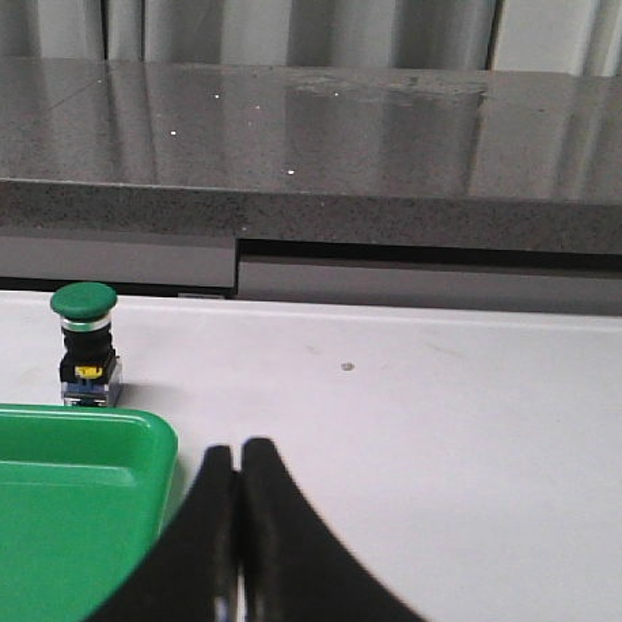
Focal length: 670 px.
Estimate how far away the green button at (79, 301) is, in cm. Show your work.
Actual size ~ 3.7 cm
Edge pixels: (50, 301), (116, 301)
Size in pixels = 116 - 50 = 66 px
Depth = focal length * actual size / size in pixels = 670 * 3.7 / 66 = 37.6 cm
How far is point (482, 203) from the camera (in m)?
0.492
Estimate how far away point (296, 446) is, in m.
0.395
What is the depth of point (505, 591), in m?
0.309
